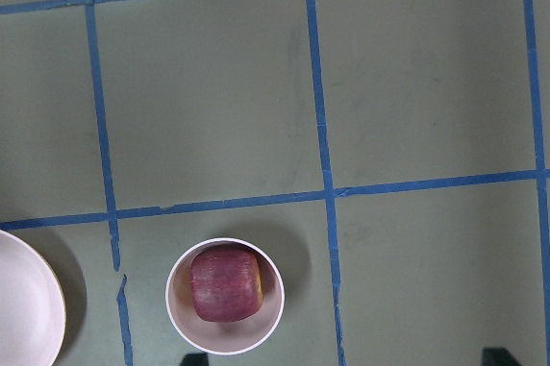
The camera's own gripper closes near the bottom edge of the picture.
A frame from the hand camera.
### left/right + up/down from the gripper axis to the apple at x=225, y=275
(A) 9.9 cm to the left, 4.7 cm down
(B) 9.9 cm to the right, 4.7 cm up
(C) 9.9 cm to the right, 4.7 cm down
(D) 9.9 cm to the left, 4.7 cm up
A

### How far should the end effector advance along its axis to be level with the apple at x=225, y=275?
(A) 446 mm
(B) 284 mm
B

